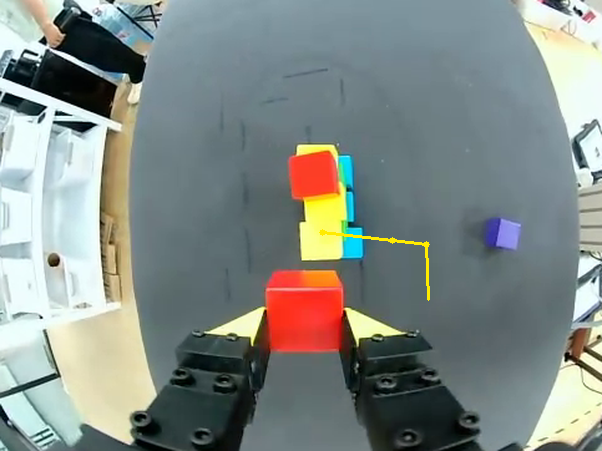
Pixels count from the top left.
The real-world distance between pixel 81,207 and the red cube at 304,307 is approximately 65.9 inches.
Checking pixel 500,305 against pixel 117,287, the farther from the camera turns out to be pixel 117,287.
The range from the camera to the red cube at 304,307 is 4.2 inches.
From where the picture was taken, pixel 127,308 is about 49.5 inches away.
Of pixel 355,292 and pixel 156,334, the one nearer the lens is pixel 355,292.
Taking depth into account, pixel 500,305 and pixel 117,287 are 66.9 inches apart.
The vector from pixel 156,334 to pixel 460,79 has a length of 22.5 inches.
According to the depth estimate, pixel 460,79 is 9.8 inches from the camera.
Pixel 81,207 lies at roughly 45.3 inches from the camera.
